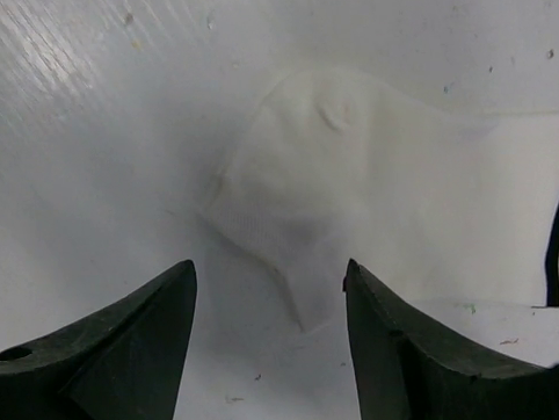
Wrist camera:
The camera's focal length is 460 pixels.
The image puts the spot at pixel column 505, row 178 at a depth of 17.4 centimeters.
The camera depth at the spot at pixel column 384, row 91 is 15.5 centimeters.
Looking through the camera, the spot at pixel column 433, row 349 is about 7.8 centimeters away.
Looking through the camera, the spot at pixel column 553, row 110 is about 16.8 centimeters away.
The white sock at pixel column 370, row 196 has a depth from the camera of 16.8 centimeters.
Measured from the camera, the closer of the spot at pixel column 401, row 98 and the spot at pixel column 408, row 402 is the spot at pixel column 408, row 402.
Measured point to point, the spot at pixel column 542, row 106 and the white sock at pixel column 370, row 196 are 7.2 centimeters apart.
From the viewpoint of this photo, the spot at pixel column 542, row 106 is 16.6 centimeters away.
